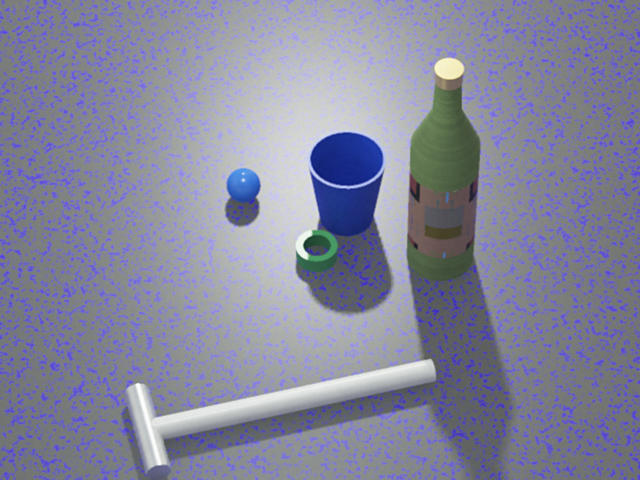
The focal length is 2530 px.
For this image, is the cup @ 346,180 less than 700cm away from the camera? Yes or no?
yes
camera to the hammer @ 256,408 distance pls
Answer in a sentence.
The camera sees the hammer @ 256,408 at a depth of 270cm.
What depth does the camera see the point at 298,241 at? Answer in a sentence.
As far as I can tell, the point at 298,241 is 286cm from the camera.
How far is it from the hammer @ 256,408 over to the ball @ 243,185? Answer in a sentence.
The hammer @ 256,408 and the ball @ 243,185 are 31cm apart.
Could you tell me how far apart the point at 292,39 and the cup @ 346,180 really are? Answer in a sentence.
Measured in 3D, the distance from the point at 292,39 to the cup @ 346,180 is 27cm.
